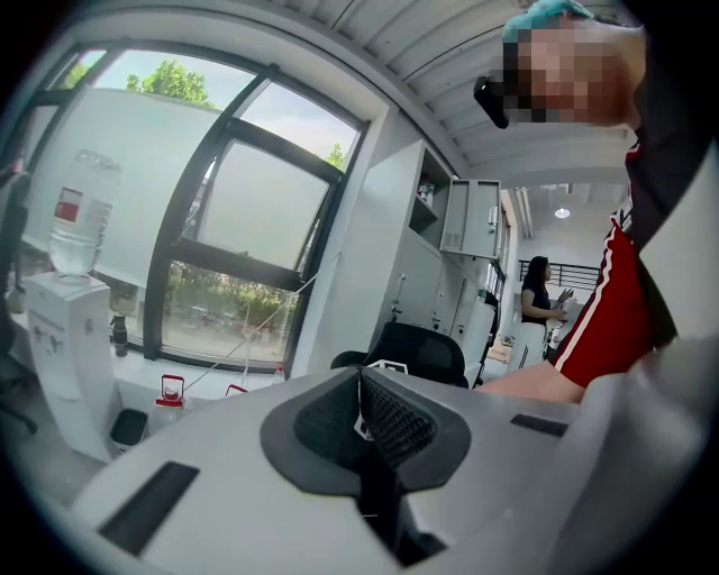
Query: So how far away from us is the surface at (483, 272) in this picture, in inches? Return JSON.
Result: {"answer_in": 46.6}
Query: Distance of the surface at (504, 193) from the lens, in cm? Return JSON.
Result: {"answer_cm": 354.9}
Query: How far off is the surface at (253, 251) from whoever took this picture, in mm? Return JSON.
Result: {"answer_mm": 1058}
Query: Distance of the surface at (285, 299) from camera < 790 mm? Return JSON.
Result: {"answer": false}
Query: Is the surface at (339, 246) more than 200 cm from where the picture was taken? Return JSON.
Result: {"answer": false}
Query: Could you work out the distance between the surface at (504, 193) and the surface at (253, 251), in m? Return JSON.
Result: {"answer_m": 5.861}
